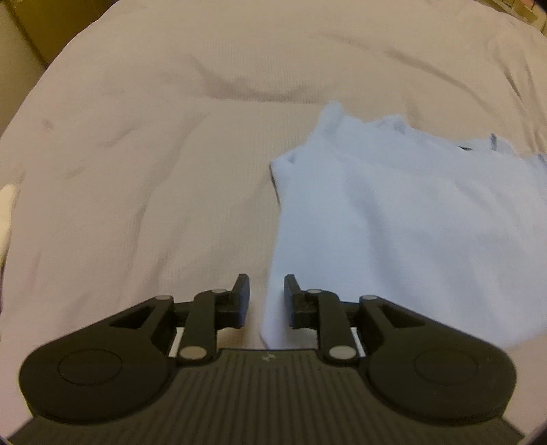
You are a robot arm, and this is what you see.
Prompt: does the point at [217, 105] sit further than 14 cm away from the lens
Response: Yes.

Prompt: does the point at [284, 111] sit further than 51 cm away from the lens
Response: No.

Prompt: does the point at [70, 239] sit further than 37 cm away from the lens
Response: No.

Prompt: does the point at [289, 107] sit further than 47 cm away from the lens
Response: No.

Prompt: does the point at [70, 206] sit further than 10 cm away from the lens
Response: Yes.

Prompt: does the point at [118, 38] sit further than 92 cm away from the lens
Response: No.

